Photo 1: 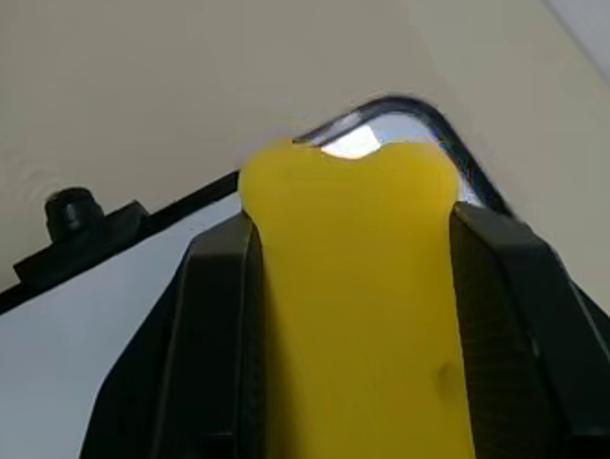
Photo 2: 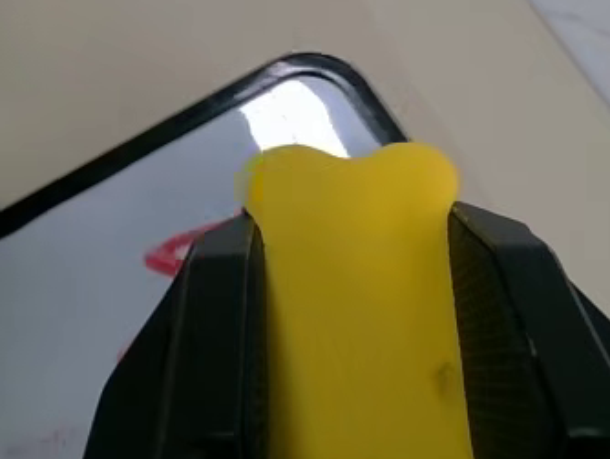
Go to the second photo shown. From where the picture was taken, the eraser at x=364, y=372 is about 0.087 meters away.
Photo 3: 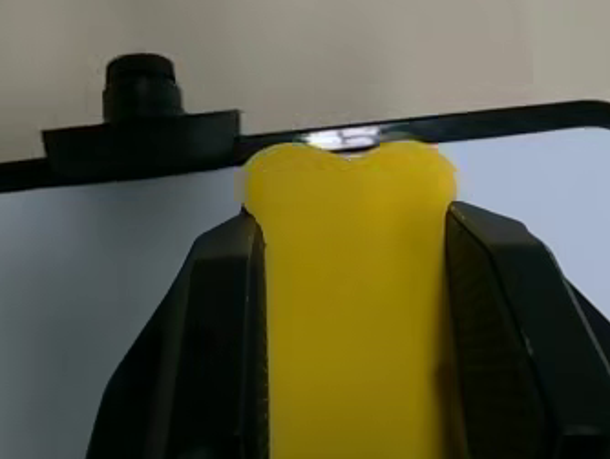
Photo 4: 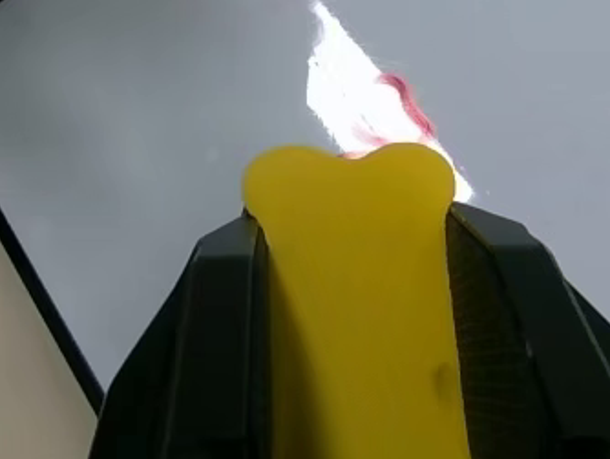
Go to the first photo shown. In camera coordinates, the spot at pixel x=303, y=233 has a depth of 0.096 meters.
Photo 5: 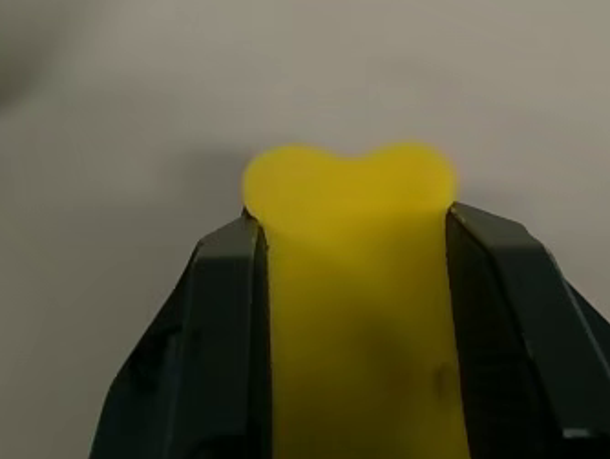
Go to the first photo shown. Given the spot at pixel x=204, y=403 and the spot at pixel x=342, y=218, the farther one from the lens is the spot at pixel x=342, y=218.
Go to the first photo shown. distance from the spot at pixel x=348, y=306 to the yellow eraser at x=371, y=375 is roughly 0.009 meters
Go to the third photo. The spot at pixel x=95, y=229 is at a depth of 0.110 meters.
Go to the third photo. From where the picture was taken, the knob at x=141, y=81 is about 0.112 meters away.
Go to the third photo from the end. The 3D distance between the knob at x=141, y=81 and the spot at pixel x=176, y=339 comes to 0.053 meters.
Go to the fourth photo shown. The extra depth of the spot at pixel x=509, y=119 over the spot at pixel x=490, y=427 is 0.076 meters.
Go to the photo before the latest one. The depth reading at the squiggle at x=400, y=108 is 0.160 meters.
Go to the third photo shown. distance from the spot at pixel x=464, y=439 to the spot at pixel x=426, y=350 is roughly 0.011 meters
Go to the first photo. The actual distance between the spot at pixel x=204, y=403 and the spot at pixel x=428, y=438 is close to 0.032 meters.
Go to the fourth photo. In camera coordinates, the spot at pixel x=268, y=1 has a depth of 0.172 meters.
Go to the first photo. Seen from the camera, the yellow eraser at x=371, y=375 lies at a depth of 0.089 meters.
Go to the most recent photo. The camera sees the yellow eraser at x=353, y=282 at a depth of 0.092 meters.
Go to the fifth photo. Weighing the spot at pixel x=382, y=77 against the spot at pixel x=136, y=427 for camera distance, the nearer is the spot at pixel x=136, y=427.
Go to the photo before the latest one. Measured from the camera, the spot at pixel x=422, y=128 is 0.158 meters away.
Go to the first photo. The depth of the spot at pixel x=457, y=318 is 0.092 meters.
